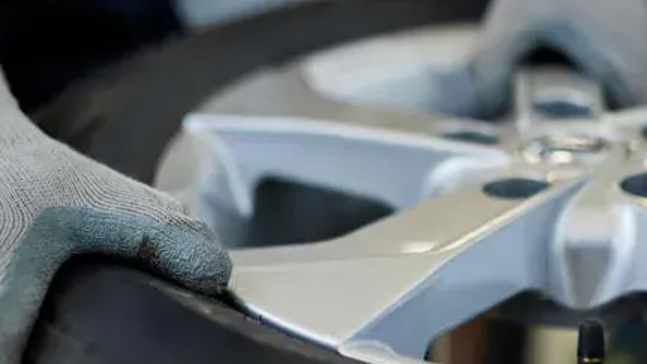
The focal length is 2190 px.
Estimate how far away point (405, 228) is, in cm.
103.1
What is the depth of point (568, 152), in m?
1.114
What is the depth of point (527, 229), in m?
1.046
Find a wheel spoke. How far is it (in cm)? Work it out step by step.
Pixel: (406, 271)
Opposite edges: (250, 307), (550, 235)
Size in the image = √((550 - 250)² + (307 - 235)²) = 309 px
Physical size ≈ 14.0 cm
Distance = focal length × physical size / size in the image = 2190 × 14.0 / 309 = 99.2 cm
